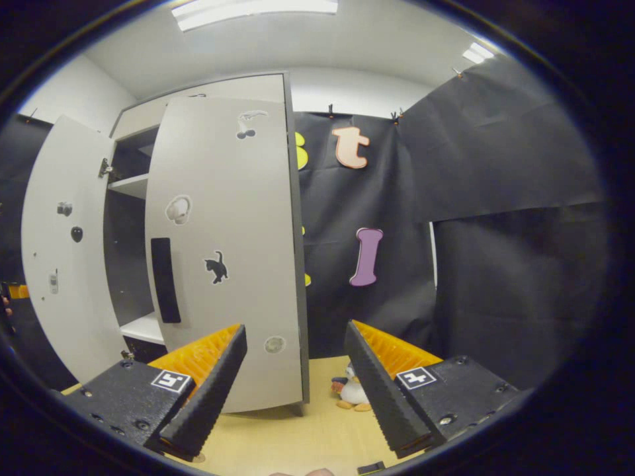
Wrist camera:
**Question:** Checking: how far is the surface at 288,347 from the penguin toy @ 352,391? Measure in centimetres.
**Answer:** Approx. 31 centimetres.

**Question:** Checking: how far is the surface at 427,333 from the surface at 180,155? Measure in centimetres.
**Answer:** Approx. 141 centimetres.

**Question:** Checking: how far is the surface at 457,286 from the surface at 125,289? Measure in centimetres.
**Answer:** Approx. 119 centimetres.

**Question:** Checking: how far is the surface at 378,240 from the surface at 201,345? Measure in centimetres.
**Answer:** Approx. 97 centimetres.

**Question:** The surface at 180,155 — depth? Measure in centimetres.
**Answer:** Approx. 33 centimetres.

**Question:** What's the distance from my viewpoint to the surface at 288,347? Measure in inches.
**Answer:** Approx. 15 inches.

